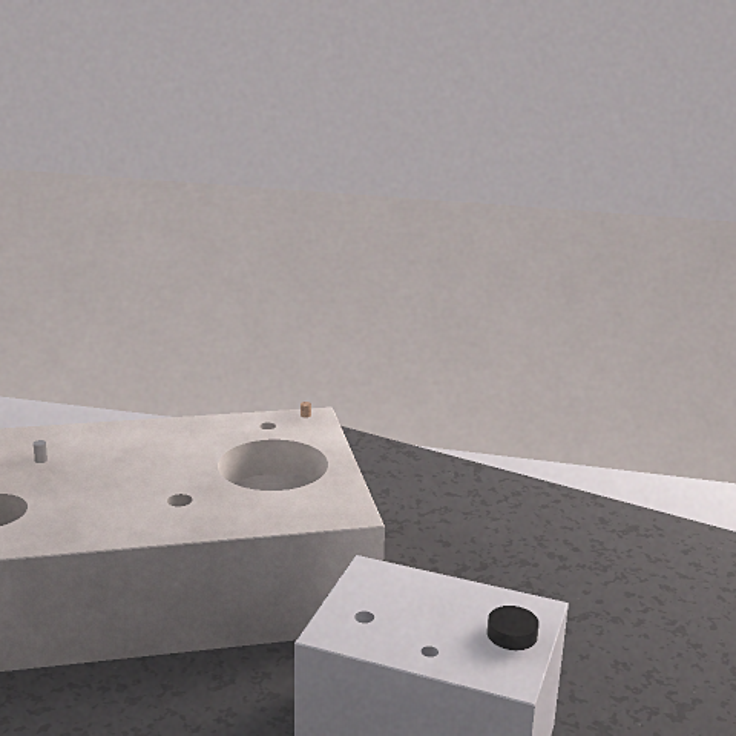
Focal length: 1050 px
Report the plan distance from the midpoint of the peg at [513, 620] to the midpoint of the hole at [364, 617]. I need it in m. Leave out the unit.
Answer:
0.053
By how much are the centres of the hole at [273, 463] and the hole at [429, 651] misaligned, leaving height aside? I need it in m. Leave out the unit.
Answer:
0.159
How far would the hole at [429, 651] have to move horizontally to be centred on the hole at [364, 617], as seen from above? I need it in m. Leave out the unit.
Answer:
0.030
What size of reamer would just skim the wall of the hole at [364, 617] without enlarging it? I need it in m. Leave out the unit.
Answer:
0.007
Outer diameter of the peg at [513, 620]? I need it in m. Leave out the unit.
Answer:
0.018
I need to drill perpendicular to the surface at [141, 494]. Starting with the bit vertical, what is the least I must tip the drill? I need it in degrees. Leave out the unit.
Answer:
0
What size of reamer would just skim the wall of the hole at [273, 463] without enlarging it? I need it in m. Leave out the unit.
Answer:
0.052
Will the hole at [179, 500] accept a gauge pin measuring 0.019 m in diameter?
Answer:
no
